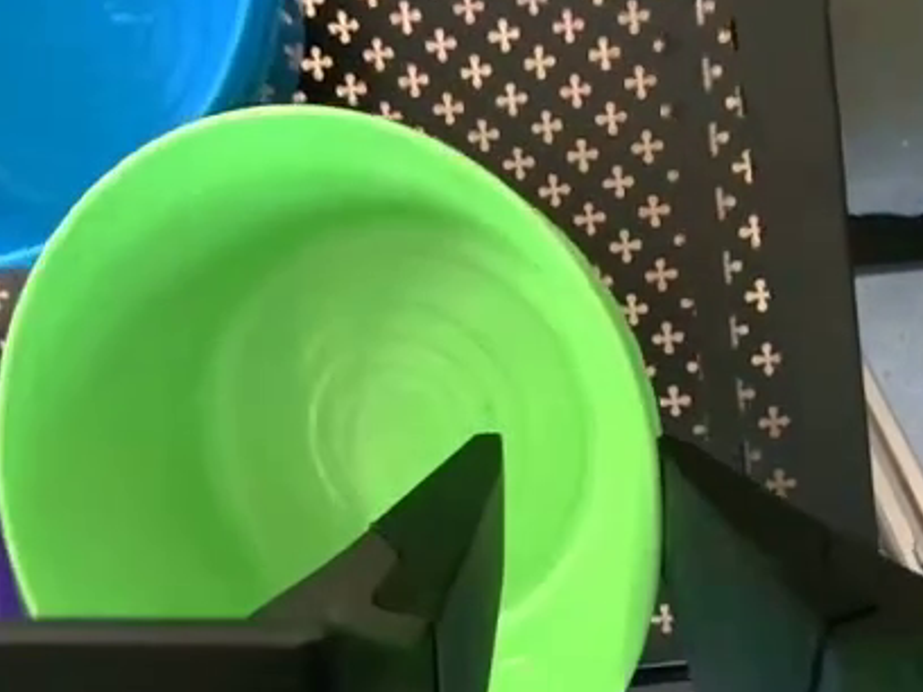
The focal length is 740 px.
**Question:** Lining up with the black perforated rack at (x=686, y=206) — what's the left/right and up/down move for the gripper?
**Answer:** 3.2 cm to the right / 2.5 cm up.

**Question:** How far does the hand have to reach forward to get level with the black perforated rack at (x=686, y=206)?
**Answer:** About 9.3 cm.

